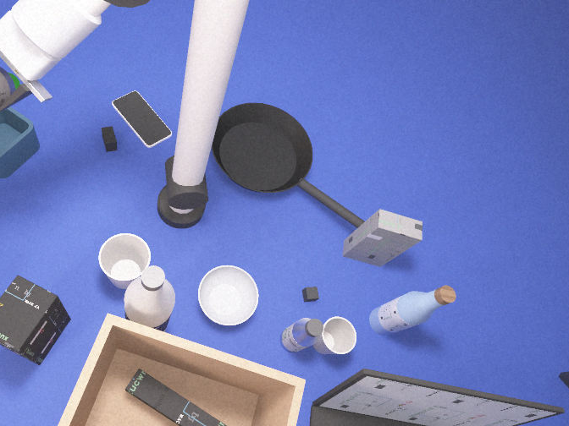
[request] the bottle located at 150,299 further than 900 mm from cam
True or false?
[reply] False
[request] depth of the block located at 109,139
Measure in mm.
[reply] 939 mm
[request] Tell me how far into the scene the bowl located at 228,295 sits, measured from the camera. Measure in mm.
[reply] 908 mm
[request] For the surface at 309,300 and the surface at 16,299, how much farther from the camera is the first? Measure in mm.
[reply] 308 mm
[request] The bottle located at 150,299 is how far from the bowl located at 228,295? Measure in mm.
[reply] 293 mm
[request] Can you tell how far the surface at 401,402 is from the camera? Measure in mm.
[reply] 797 mm
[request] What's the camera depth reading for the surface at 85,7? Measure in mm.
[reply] 491 mm
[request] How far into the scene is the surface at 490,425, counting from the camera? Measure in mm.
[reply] 865 mm
